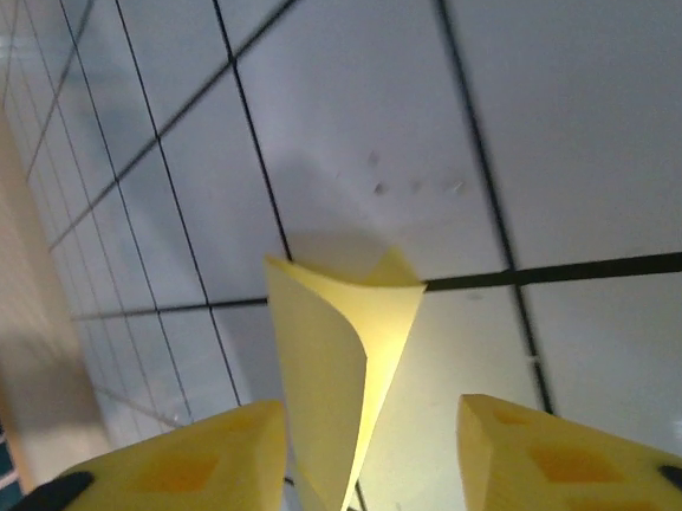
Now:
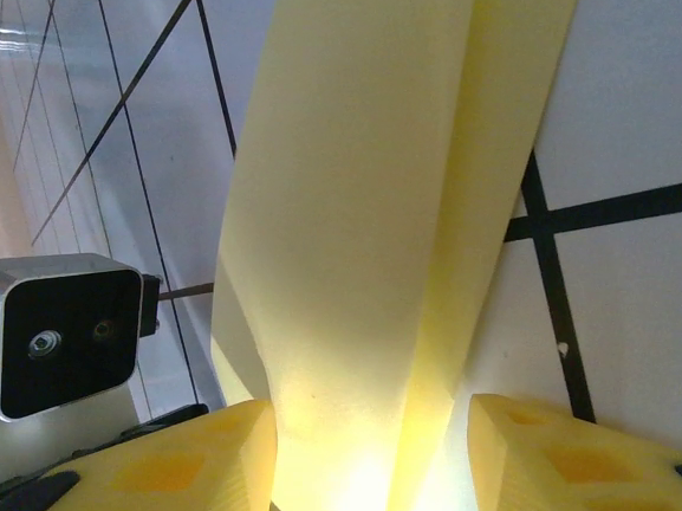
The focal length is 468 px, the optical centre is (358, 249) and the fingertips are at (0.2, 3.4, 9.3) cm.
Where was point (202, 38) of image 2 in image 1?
[240, 107]
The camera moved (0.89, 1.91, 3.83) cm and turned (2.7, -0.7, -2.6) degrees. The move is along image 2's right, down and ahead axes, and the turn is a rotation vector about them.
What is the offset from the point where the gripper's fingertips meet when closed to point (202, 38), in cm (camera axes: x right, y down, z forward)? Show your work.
In image 1: (240, 107)
Lens distortion: small
Corrected for the turn = (240, 107) rotated by (-2.7, 0.7, 2.6) degrees = (254, 126)
Shift in y = 126 - 38 = 88 px
Pixels from centre = 126 - 249 = -123 px
Depth = (focal length * move down - pixels from centre * move ahead) / shift = (468 * 1.91 - (-123) * 3.83) / 88 = (893.88 - (-471.09)) / 88 = 1364.97 / 88 = 15.5 cm
Right of the camera = (x - centre x) * depth / focal length = (202 - 358) * 15.5 / 468 = -5.2 cm
Down from the camera = (y - centre y) * depth / focal length = (38 - 249) * 15.5 / 468 = -7.0 cm
Offset = (right, down, depth) - fingertips = (-5.2, -7.0, 15.5) - (0.2, 3.4, 9.3) = (-5.4, -10.4, 6.2) cm
Between the fingers? no
